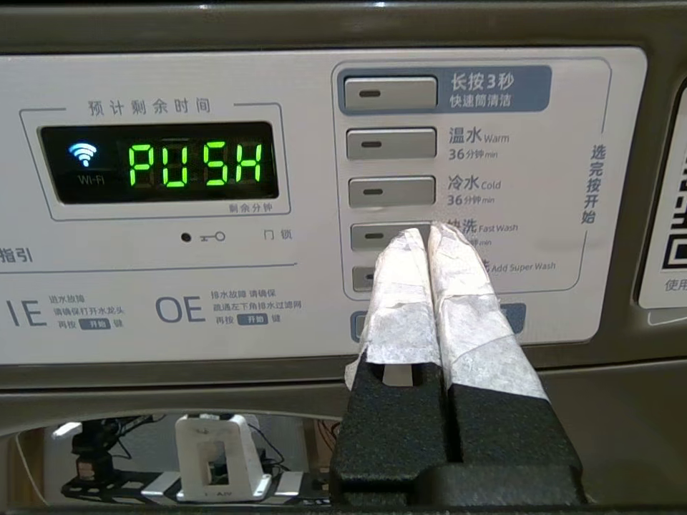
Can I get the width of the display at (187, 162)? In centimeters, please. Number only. 2.5
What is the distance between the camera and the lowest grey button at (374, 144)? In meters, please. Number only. 0.156
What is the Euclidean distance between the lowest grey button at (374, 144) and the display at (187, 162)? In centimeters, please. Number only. 6.3
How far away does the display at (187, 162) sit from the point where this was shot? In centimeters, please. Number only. 15.5
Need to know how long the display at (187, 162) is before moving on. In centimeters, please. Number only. 7.5
